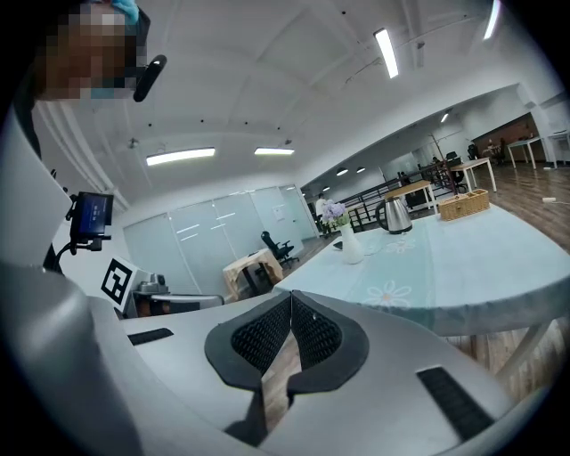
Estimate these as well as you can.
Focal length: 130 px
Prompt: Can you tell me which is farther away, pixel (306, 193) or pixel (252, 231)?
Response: pixel (306, 193)

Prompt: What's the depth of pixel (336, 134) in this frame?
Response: around 3.37 m

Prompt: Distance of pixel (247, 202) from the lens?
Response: around 3.58 m

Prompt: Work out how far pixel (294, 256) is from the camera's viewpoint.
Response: around 3.92 m

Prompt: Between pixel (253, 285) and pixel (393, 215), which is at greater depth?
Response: pixel (253, 285)

